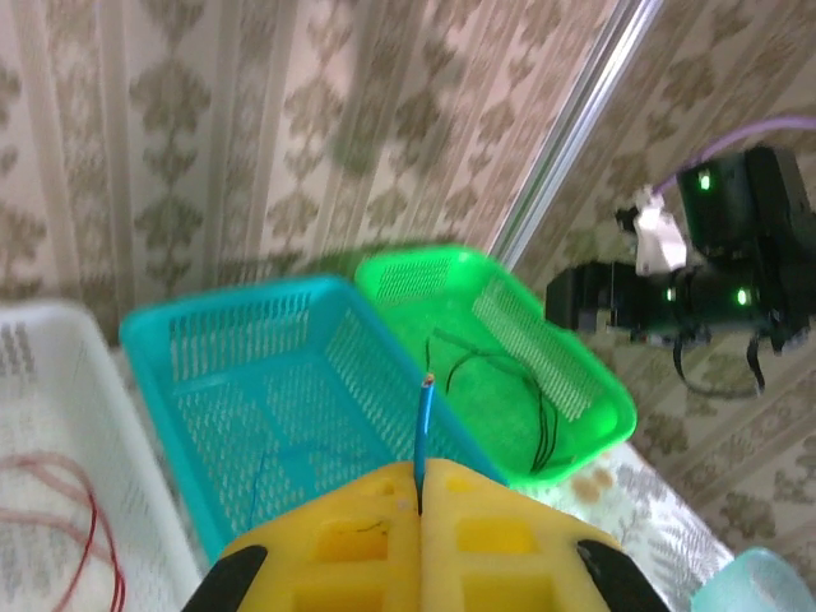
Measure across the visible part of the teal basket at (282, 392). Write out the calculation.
True size ≈ 25.9 cm
Edge pixels: (161, 441), (399, 345)
Apparent size = √((399 - 161)² + (441 - 345)²) = 257 px
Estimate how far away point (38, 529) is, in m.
0.412
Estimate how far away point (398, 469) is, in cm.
8.7
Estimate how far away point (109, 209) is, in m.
0.476
